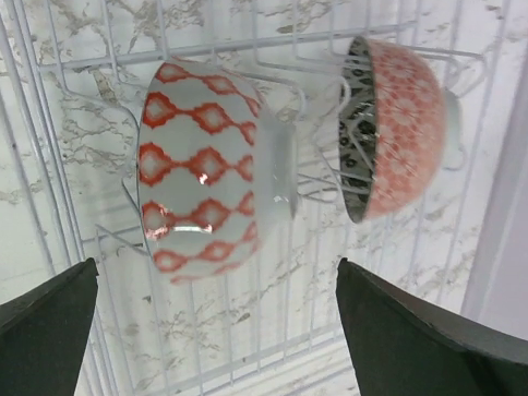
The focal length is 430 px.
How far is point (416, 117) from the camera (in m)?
0.22
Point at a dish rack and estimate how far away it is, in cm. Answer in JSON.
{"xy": [73, 30], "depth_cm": 24.7}
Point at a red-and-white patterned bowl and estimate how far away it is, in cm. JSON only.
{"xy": [216, 155], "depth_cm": 17.7}
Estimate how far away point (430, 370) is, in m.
0.08
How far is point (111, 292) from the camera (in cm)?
33.1
